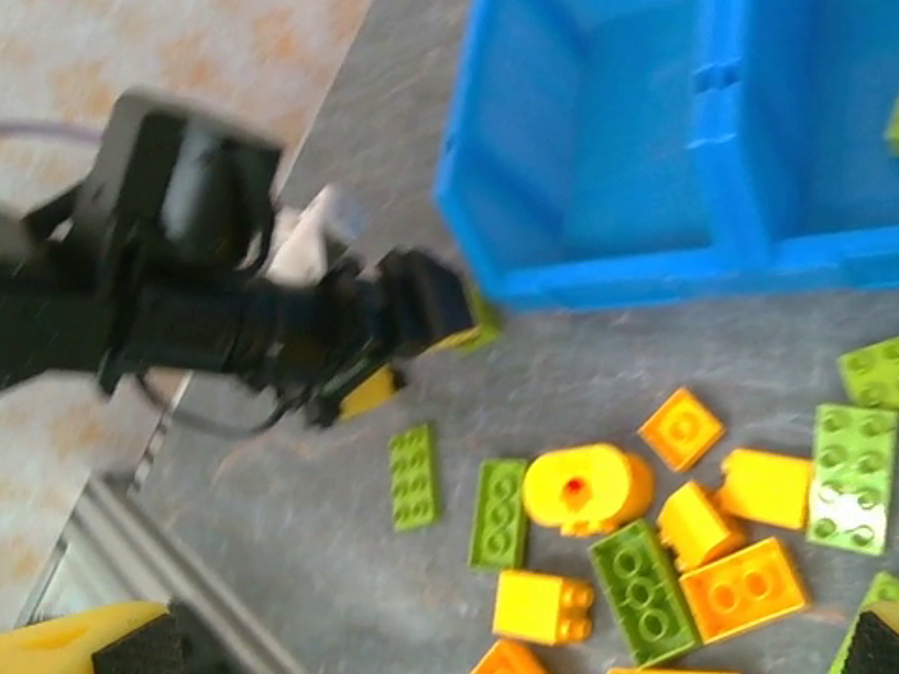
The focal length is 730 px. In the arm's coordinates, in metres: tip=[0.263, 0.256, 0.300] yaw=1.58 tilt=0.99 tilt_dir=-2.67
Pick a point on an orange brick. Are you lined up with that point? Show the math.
Orange brick: pixel (746, 590)
Going straight down, the gripper lands at: (885, 654)
Error right in the image ≈ -0.050 m
Error up in the image ≈ 0.026 m
Image right, in the arm's axes = (cos(yaw), sin(yaw)) = (cos(1.58), sin(1.58)) = (-0.009, 1.000)
Image up, in the arm's axes = (-sin(yaw), cos(yaw)) = (-1.000, -0.009)
Move = error right * image right + error up * image up = -0.050 * (-0.009, 1.000) + 0.026 * (-1.000, -0.009) = (-0.026, -0.050) m
Target = tip + move = (0.263, 0.256) + (-0.026, -0.050) = (0.237, 0.206) m
Length of the move = sqrt((-0.026)^2 + (-0.050)^2) = 0.056 m
Lined up (within 0.02 m)? 0.056 >= 0.02, so no
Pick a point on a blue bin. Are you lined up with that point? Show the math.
Blue bin: pixel (678, 85)
Going straight down, the gripper lands at: (885, 654)
Error right in the image ≈ -0.058 m
Error up in the image ≈ 0.333 m
Image right, in the arm's axes = (cos(yaw), sin(yaw)) = (cos(1.58), sin(1.58)) = (-0.009, 1.000)
Image up, in the arm's axes = (-sin(yaw), cos(yaw)) = (-1.000, -0.009)
Move = error right * image right + error up * image up = -0.058 * (-0.009, 1.000) + 0.333 * (-1.000, -0.009) = (-0.332, -0.061) m
Target = tip + move = (0.263, 0.256) + (-0.332, -0.061) = (-0.069, 0.195) m
Length of the move = sqrt((-0.332)^2 + (-0.061)^2) = 0.338 m
Lined up (within 0.02 m)? 0.338 >= 0.02, so no
